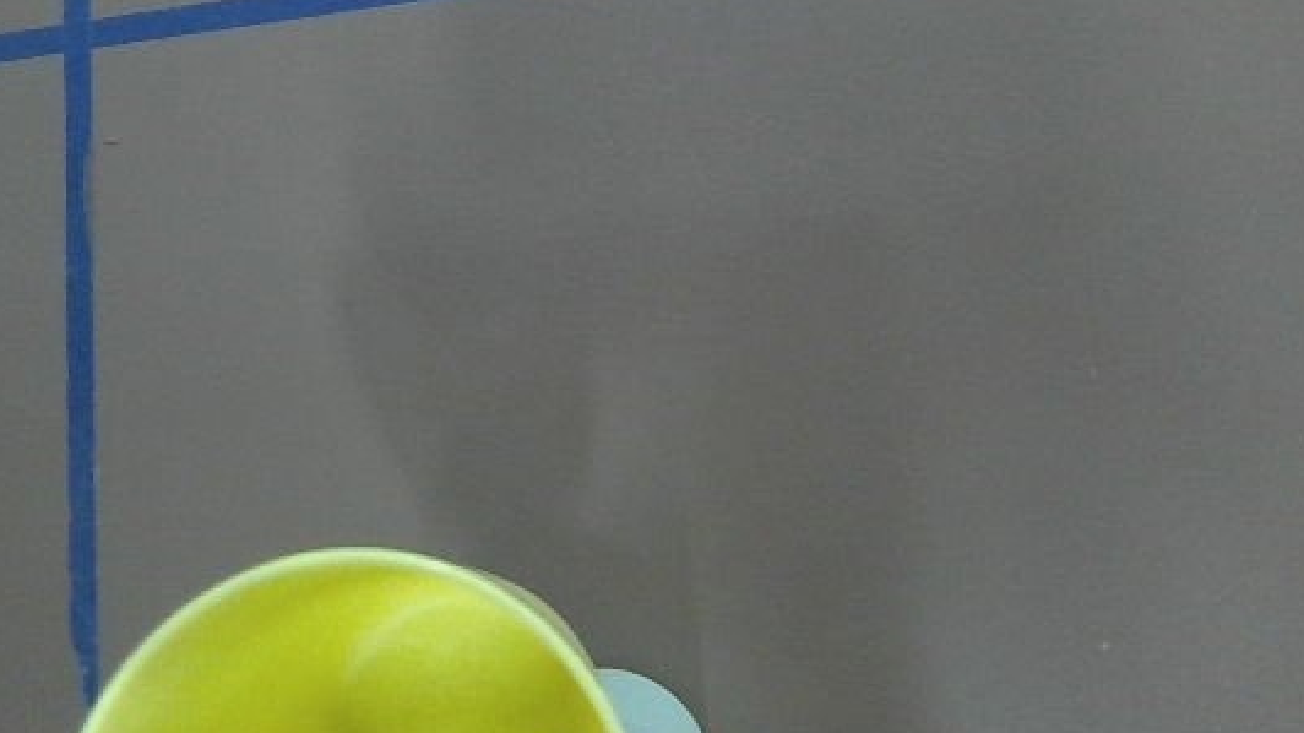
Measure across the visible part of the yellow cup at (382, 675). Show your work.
Real size ≈ 7.4 cm
Edge pixels: (116, 675), (594, 675)
Apparent size = 594 − 116 = 478 px
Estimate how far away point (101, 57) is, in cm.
38.4
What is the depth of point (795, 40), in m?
0.35
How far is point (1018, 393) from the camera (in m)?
0.32
